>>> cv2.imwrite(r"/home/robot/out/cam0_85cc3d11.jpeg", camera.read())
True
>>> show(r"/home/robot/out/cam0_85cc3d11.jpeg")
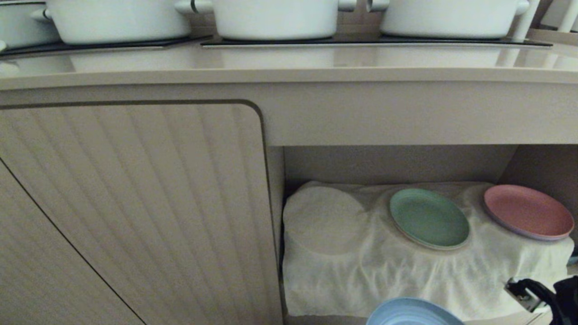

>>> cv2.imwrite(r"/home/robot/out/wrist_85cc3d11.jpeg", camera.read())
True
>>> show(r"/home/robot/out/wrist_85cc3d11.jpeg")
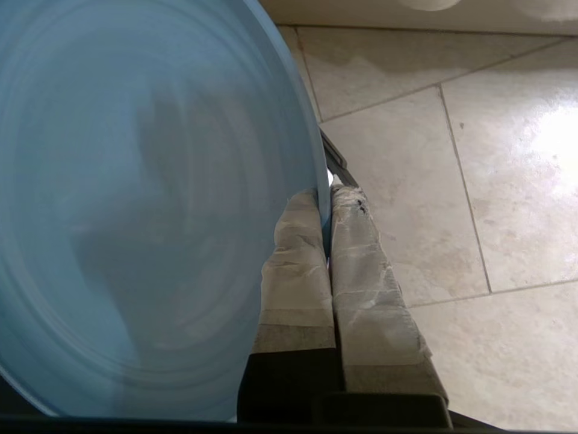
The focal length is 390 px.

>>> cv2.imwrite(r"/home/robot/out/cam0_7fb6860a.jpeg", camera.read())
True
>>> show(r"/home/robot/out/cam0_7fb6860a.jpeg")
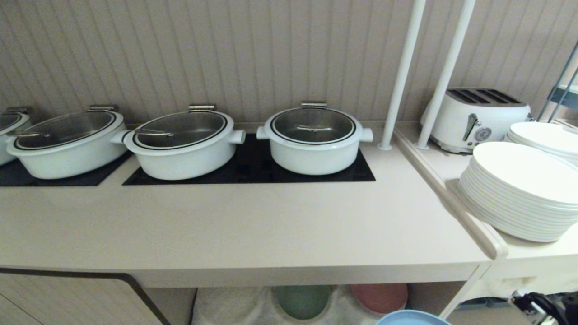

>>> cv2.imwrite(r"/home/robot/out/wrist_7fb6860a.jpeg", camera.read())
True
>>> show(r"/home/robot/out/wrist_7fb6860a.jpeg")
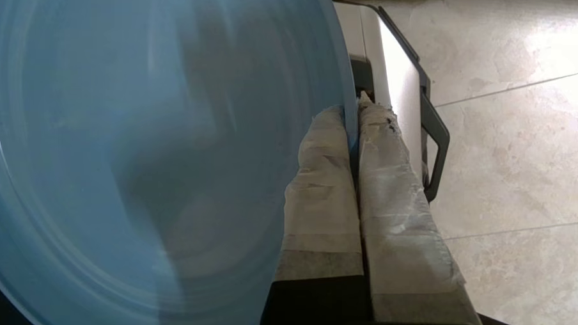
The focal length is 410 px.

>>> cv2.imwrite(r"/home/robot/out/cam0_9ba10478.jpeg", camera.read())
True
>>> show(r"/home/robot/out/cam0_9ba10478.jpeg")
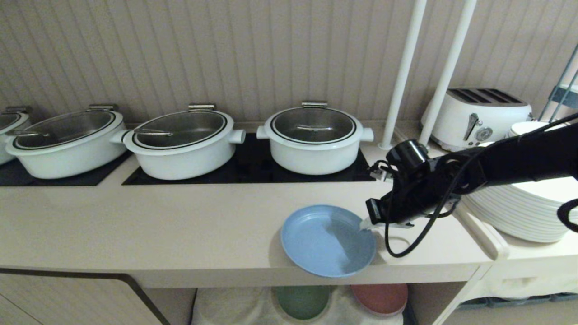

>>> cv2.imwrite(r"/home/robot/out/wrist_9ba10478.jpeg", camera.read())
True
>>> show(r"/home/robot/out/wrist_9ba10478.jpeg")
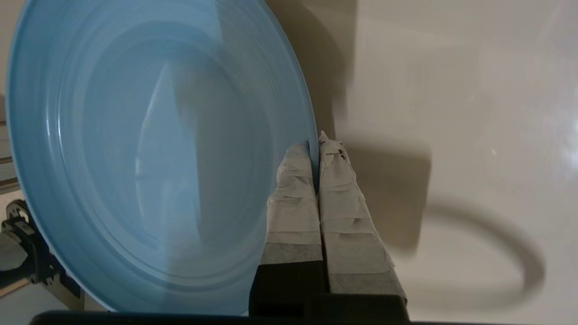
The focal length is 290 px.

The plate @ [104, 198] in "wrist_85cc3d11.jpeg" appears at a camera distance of 18.1 cm.
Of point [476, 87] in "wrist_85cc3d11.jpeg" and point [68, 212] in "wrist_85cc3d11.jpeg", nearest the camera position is point [68, 212] in "wrist_85cc3d11.jpeg".
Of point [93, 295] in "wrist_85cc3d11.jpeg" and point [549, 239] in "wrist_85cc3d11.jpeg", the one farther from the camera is point [549, 239] in "wrist_85cc3d11.jpeg".
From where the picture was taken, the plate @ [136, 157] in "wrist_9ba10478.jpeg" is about 20.6 cm away.
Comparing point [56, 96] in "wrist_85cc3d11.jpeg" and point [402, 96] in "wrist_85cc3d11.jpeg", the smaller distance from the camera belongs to point [56, 96] in "wrist_85cc3d11.jpeg".
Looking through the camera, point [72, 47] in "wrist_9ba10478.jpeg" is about 17.9 cm away.
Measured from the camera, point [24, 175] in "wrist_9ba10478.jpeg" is 18.3 cm away.
